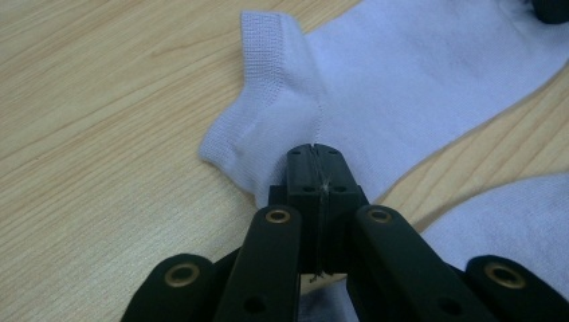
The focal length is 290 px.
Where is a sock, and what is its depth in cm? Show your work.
Position in the image: (376, 87)
Opposite edges: (227, 108), (532, 90)
Span in pixels = sqrt((532 - 227)^2 + (108 - 90)^2) = 306 px
Physical span ≈ 13.3 cm
Distance = focal length * physical span / span in pixels = 290 * 13.3 / 306 = 12.6 cm
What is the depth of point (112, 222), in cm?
11.1
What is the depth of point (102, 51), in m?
0.15
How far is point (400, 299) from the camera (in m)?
0.05
